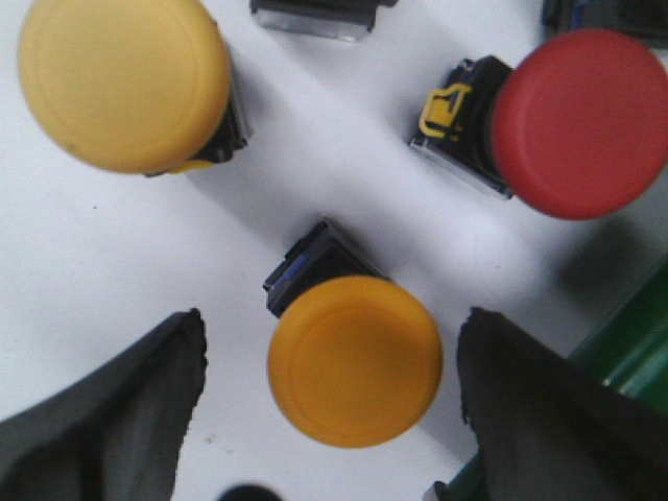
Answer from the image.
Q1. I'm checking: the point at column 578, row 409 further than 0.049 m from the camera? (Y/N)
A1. Y.

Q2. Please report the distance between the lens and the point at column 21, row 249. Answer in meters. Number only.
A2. 0.172

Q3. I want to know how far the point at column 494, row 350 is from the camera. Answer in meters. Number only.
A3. 0.106

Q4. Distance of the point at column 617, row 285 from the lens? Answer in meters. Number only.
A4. 0.192

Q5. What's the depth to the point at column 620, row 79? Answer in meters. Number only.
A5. 0.103

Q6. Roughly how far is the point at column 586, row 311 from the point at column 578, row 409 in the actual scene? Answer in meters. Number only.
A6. 0.131

